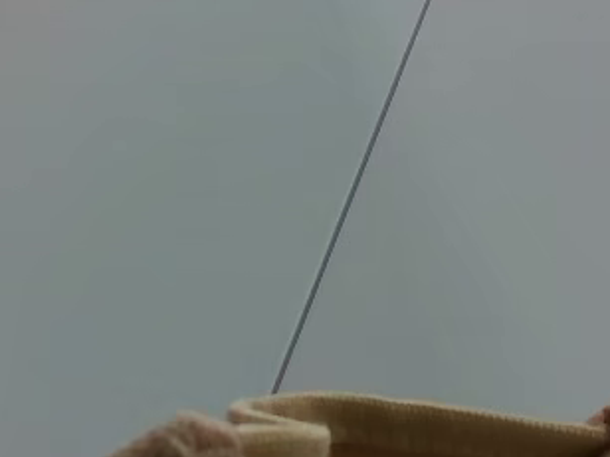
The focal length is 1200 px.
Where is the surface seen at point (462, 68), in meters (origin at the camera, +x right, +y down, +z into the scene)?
(0.091, -0.092, 0.694)

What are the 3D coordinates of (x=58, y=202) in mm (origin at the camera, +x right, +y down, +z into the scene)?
(-158, -16, 774)

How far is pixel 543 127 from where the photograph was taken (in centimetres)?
65.5

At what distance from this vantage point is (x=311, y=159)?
2.318ft

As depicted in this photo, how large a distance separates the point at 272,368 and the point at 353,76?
0.613 ft

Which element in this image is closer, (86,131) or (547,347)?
(547,347)

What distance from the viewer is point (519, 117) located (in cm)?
66.5

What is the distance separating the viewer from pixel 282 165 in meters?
0.714

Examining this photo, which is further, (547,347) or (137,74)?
(137,74)

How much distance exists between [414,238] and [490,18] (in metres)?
0.144

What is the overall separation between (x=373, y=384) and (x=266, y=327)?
0.249ft

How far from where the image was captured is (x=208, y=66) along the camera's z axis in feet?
2.528

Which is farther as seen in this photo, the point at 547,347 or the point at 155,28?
the point at 155,28

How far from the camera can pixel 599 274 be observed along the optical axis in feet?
1.985

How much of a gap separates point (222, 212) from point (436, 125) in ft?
0.451

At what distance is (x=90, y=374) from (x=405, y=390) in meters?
0.199

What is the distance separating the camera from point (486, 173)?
0.657 metres

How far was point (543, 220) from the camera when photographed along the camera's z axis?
63.0 centimetres

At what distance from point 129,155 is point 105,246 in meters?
0.063

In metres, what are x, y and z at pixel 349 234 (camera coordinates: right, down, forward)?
(0.025, 0.003, 0.675)

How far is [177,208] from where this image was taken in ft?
2.402
